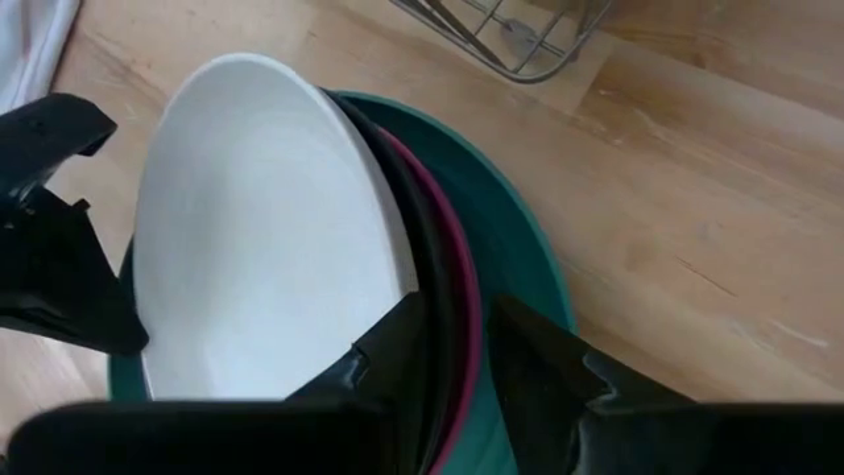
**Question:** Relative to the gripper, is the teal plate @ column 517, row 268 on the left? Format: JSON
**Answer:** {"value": false}

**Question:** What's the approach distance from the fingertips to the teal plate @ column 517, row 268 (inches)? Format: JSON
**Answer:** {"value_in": 2.8}

